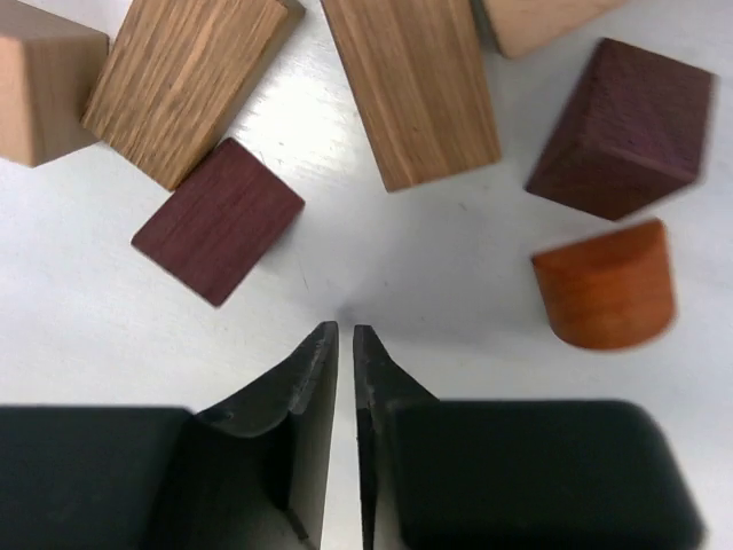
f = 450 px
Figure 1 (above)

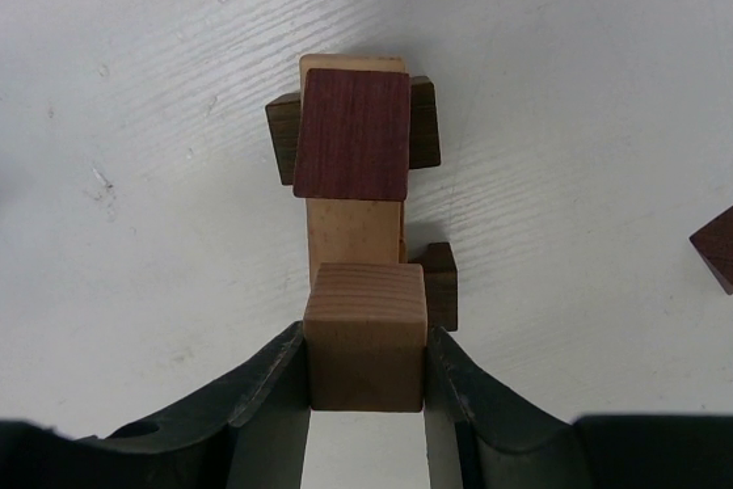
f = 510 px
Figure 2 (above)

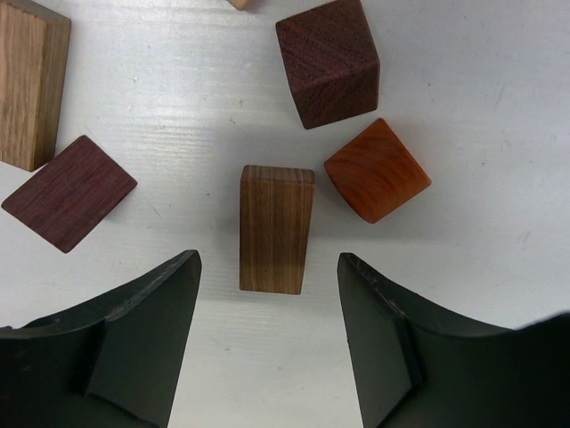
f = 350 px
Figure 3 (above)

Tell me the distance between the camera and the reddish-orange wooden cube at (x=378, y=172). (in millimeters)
133 mm
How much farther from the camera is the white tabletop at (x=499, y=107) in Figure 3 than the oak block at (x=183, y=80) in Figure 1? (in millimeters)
25 mm
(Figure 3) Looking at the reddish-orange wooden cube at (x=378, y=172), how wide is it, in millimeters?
29 mm
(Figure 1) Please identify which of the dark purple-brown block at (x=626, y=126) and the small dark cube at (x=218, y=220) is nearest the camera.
The dark purple-brown block
